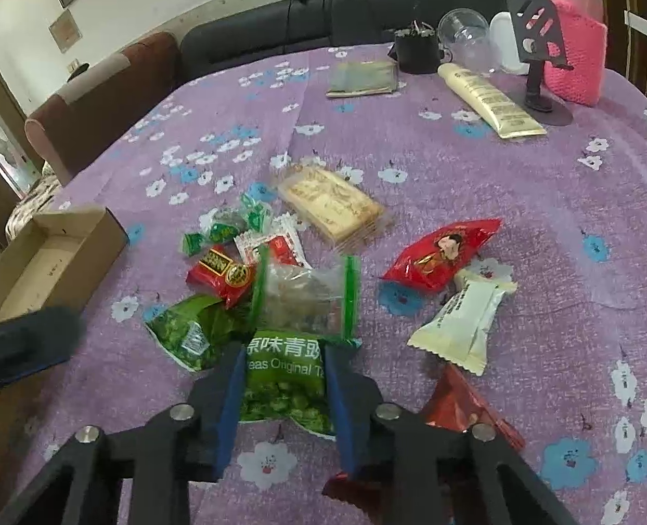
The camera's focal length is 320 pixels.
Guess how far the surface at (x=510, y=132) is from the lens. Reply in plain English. Its depth is about 0.214 meters.
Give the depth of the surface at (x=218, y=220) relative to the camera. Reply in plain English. About 0.196 meters from the camera.
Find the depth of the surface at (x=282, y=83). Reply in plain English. Looks like 0.403 meters.
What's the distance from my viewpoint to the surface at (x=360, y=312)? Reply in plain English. Depth: 0.154 meters.
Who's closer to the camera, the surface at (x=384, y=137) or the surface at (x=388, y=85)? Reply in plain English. The surface at (x=384, y=137) is closer to the camera.
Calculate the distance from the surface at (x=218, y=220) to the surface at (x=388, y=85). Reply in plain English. It comes to 0.253 meters.
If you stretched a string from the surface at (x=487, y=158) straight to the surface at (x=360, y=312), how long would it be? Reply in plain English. ~0.155 meters
